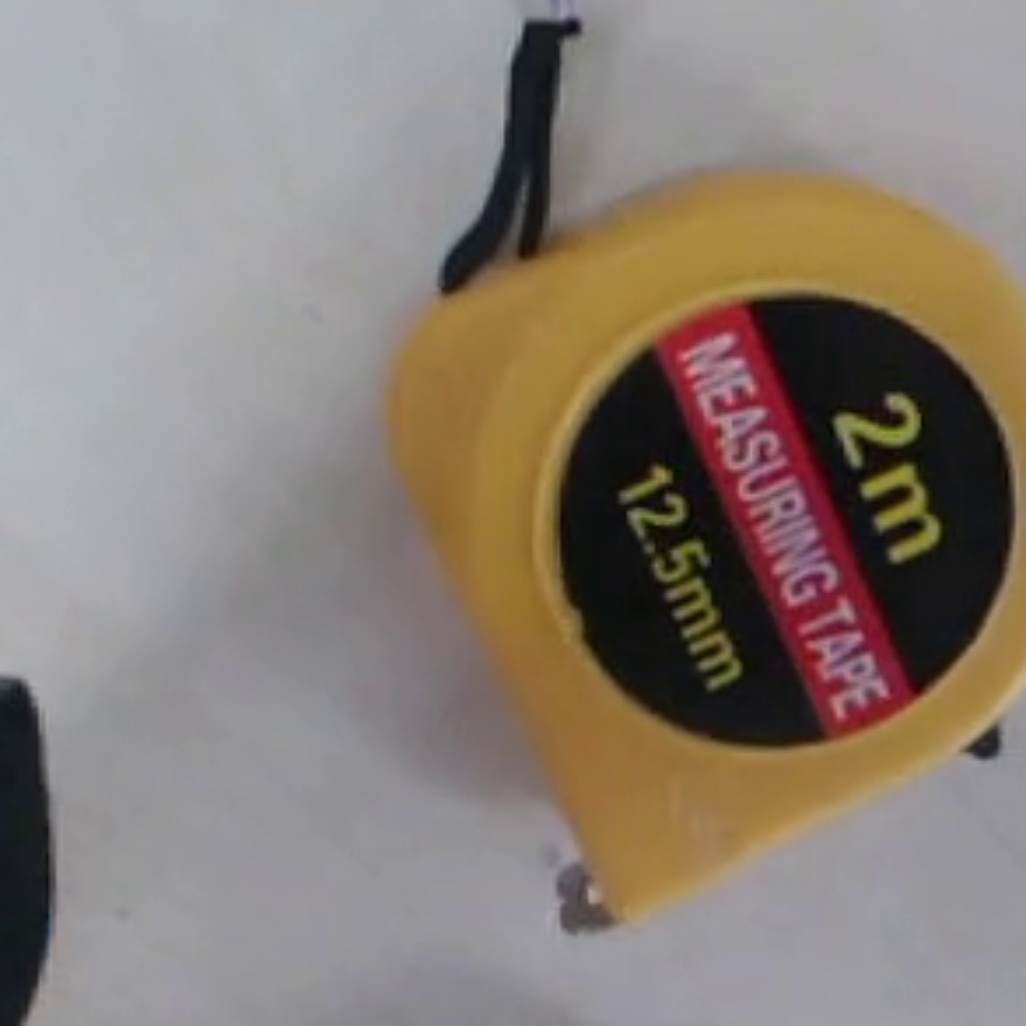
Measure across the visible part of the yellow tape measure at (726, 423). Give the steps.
Real size ≈ 5.9 cm
Opposite edges: (624, 212), (900, 778)
Size in pixels = √((900 − 624)² + (778 − 212)²) = 630 px
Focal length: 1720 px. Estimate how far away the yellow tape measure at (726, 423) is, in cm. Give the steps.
Depth = focal length × real size / size in pixels = 1720 × 5.9 / 630 = 16.1 cm
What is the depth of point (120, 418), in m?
0.17
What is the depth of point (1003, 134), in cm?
17.4
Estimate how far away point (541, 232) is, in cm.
17.0
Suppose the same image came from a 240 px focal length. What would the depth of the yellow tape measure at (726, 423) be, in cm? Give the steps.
Depth = focal length × real size / size in pixels = 240 × 5.9 / 630 = 2.2 cm
